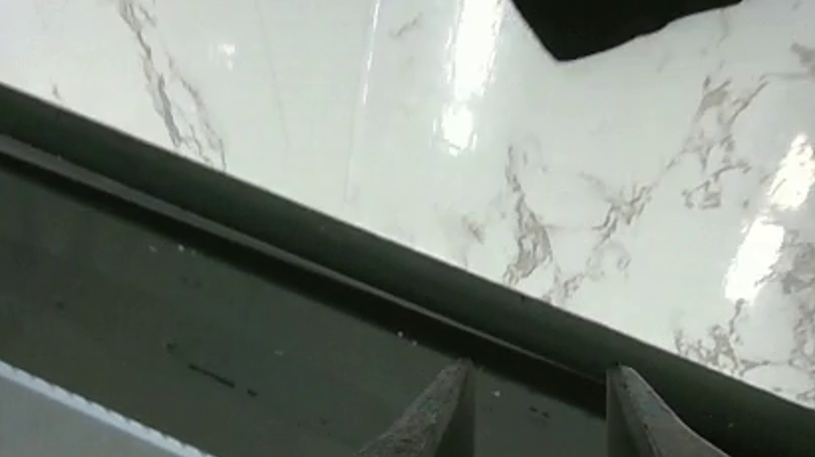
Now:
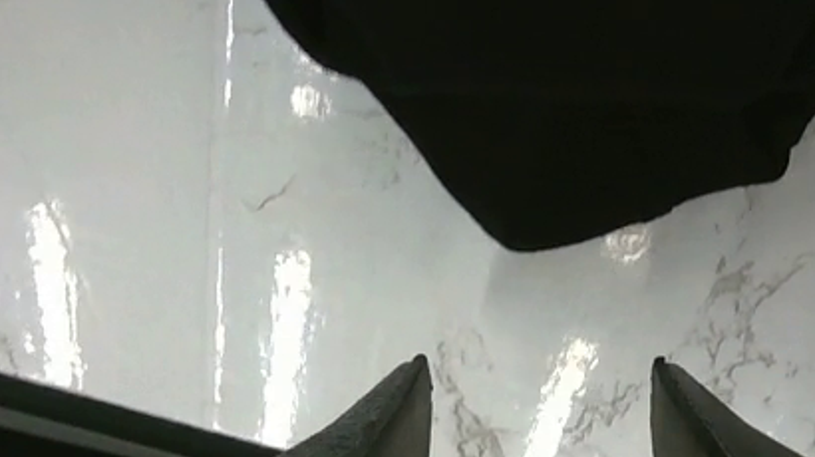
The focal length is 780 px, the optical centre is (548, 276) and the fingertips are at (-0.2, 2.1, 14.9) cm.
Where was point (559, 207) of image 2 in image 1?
[588, 18]
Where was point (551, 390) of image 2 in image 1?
[586, 190]
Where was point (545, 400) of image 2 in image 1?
[582, 199]
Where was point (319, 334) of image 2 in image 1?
[428, 138]
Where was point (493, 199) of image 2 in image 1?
[546, 10]
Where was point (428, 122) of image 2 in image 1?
out of view
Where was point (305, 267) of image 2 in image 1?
[423, 82]
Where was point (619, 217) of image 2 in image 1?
[628, 27]
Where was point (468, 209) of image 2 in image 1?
[529, 22]
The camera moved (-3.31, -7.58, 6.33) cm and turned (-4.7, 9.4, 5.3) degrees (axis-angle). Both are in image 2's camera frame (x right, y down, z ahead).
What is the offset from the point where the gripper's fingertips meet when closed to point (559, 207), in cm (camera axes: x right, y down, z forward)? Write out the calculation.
In image 1: (588, 18)
Lens distortion: small
Without the rotation = (588, 18) rotated by (4.7, -9.4, -5.3) degrees = (431, -54)
Shift in y = -54 - 207 = -261 px
Pixels from centre = -54 - 276 = -330 px
Depth = (focal length * move down - pixels from centre * move ahead) / shift = (780 * (-7.58) - (-330) * 6.33) / (-261) = (-5912.4 - (-2088.9)) / (-261) = -3823.5 / (-261) = 14.6 cm
Right of the camera = (x - centre x) * depth / focal length = (559 - 548) * 14.6 / 780 = 0.2 cm
Down from the camera = (y - centre y) * depth / focal length = (207 - 276) * 14.6 / 780 = -1.3 cm
From the fingertips = (right, down, depth) - fingertips = (0.2, -1.3, 14.6) - (-0.2, 2.1, 14.9) = (0.4, -3.4, -0.3) cm
Would the fingertips close on that exact spot? no
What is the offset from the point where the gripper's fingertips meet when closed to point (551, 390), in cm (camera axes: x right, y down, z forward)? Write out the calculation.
In image 1: (586, 190)
Lens distortion: small
Without the rotation = (586, 190) rotated by (4.7, -9.4, -5.3) degrees = (446, 126)
Shift in y = 126 - 390 = -264 px
Pixels from centre = 126 - 276 = -150 px
Depth = (focal length * move down - pixels from centre * move ahead) / shift = (780 * (-7.58) - (-150) * 6.33) / (-264) = (-5912.4 - (-949.5)) / (-264) = -4962.9 / (-264) = 18.8 cm
Right of the camera = (x - centre x) * depth / focal length = (551 - 548) * 18.8 / 780 = 0.1 cm
Down from the camera = (y - centre y) * depth / focal length = (390 - 276) * 18.8 / 780 = 2.7 cm
From the fingertips = (right, down, depth) - fingertips = (0.1, 2.7, 18.8) - (-0.2, 2.1, 14.9) = (0.3, 0.6, 3.9) cm
Would the fingertips close on that exact spot? no
